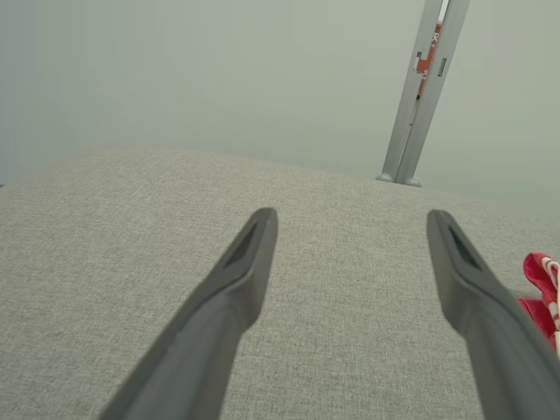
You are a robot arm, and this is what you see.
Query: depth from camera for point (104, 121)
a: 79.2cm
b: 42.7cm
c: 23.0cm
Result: a: 79.2cm
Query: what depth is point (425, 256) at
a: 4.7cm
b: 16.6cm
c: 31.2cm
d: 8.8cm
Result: c: 31.2cm
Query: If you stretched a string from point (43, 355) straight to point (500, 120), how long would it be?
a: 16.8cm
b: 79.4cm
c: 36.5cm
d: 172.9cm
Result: b: 79.4cm
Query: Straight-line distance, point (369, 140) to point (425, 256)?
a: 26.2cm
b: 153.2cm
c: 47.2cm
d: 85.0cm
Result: c: 47.2cm
